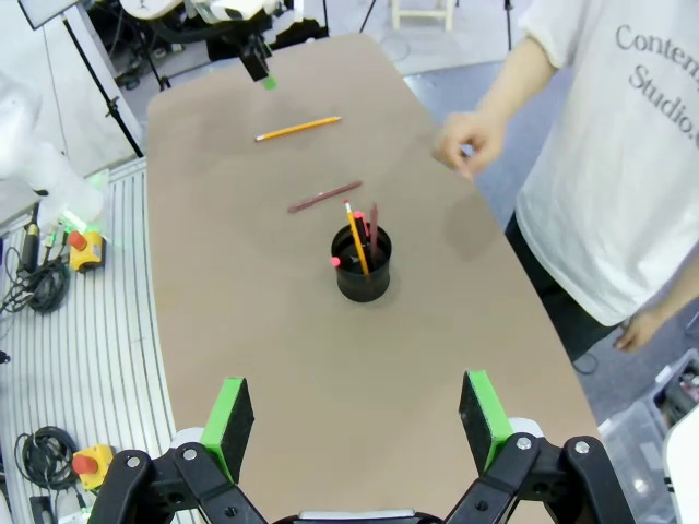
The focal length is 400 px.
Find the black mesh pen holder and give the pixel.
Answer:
(360, 265)

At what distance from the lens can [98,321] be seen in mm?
766

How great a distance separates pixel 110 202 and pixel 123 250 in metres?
0.180

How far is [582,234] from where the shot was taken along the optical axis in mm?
569

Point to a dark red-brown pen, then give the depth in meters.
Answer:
(324, 197), 0.693 meters

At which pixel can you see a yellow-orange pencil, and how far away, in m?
[297, 128], 0.771 m

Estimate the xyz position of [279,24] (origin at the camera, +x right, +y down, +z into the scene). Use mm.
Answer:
(-554, -1940, 2670)

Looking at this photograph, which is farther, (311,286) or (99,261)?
(99,261)

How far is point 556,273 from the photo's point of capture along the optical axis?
67.3cm

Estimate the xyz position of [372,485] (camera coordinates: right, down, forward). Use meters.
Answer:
(0.032, 0.291, 0.489)

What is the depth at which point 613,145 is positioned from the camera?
1.451 feet

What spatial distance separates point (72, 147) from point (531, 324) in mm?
1458

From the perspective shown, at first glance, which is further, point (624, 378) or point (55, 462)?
point (624, 378)

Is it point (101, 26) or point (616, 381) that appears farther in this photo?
point (101, 26)

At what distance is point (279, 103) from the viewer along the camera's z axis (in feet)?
2.686

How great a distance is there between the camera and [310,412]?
53.9 centimetres

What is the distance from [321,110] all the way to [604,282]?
644 millimetres

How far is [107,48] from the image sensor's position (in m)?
2.335

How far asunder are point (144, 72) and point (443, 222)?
2.838 metres

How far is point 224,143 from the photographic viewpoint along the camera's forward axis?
0.776 m
